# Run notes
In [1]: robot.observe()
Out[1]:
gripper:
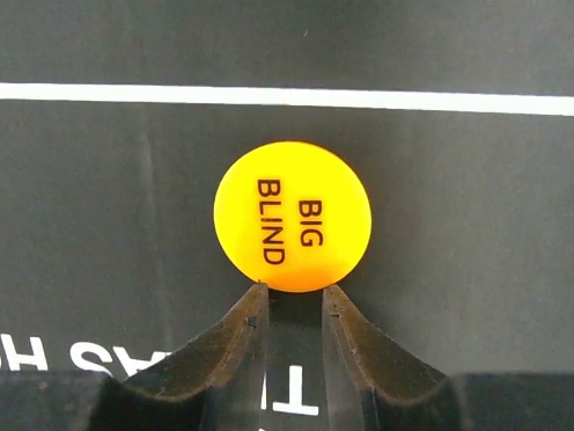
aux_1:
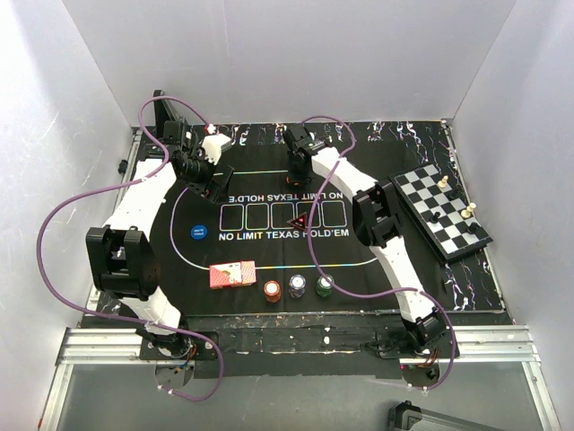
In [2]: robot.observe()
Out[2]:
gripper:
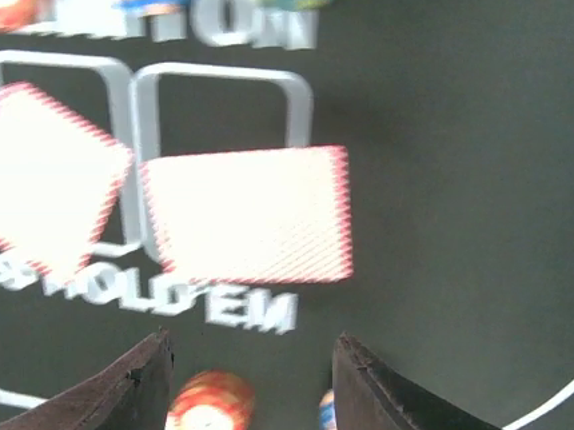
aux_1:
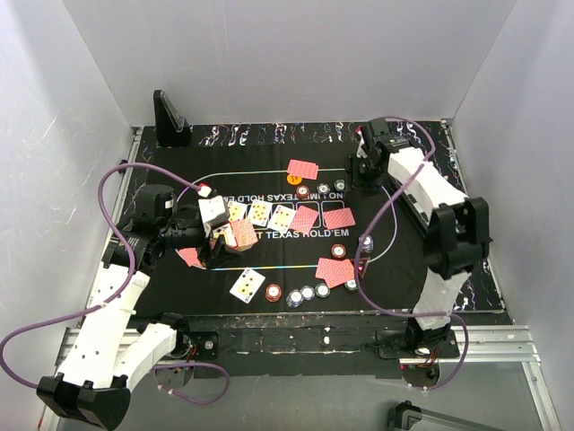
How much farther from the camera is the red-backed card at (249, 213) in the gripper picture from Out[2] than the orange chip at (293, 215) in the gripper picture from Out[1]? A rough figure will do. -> 10 cm
